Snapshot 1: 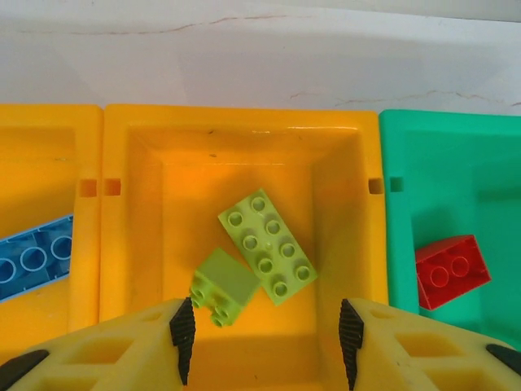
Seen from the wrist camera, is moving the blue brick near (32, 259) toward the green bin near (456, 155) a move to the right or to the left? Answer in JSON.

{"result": "right"}

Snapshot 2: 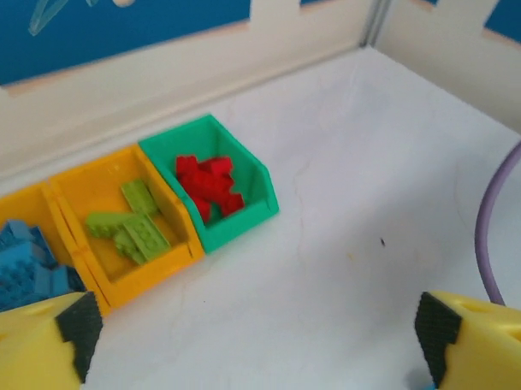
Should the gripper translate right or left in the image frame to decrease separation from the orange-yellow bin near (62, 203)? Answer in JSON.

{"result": "left"}

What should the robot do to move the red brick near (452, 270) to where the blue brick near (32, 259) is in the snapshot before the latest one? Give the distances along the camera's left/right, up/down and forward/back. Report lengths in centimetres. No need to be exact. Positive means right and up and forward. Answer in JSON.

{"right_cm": -25, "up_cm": 1, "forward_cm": -3}

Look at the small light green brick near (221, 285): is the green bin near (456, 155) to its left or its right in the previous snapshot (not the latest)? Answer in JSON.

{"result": "right"}

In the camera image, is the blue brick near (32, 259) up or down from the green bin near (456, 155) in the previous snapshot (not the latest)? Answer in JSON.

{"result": "down"}

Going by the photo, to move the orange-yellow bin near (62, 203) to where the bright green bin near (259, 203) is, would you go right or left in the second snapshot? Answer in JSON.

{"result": "right"}

